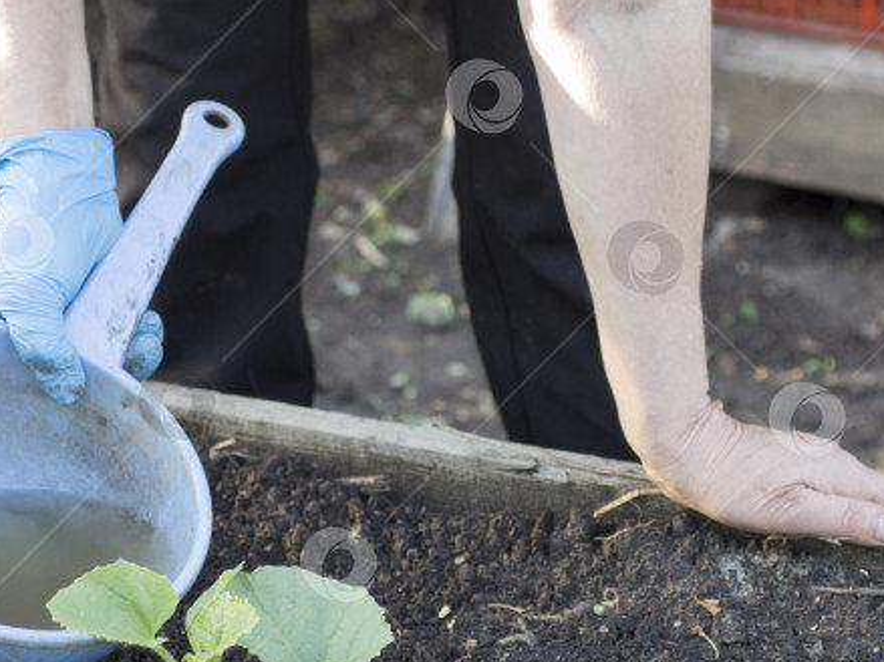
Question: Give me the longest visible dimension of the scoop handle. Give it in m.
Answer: 0.15 m

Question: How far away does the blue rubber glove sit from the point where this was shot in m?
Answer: 1.25 m

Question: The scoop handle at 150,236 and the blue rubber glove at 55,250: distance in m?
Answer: 0.05 m

